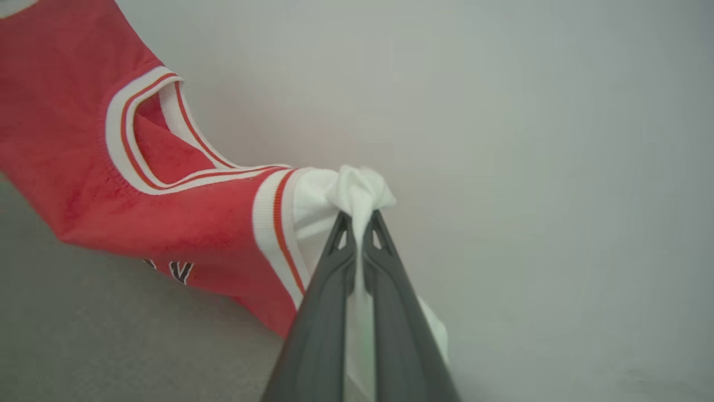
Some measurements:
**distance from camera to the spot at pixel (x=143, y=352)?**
It's roughly 9.2 in from the lens.

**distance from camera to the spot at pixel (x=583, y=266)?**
It's roughly 12.0 in from the lens.

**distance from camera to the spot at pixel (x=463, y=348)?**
It's roughly 16.9 in from the lens.

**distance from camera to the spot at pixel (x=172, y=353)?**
It's roughly 9.5 in from the lens.

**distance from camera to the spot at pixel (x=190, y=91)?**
It's roughly 14.7 in from the lens.

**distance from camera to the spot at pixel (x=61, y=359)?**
It's roughly 7.9 in from the lens.

